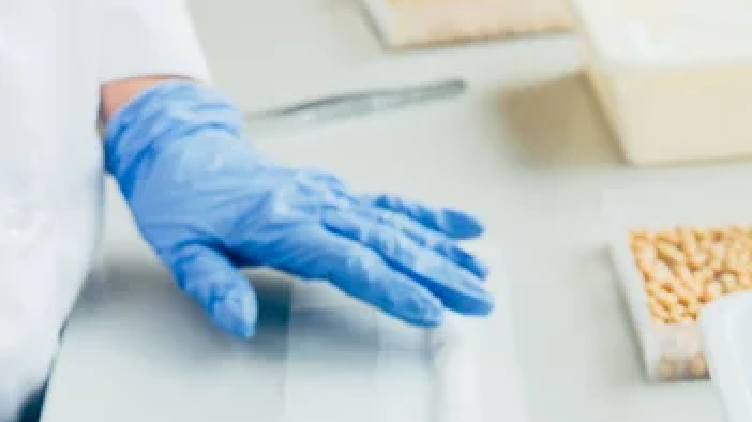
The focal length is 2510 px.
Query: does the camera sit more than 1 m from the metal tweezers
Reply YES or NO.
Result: YES
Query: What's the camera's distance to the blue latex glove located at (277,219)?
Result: about 1.31 m
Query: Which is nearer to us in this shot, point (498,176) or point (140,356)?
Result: point (140,356)
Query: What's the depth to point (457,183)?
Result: about 1.50 m
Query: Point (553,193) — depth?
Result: about 1.49 m
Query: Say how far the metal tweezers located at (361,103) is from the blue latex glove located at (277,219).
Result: about 0.28 m
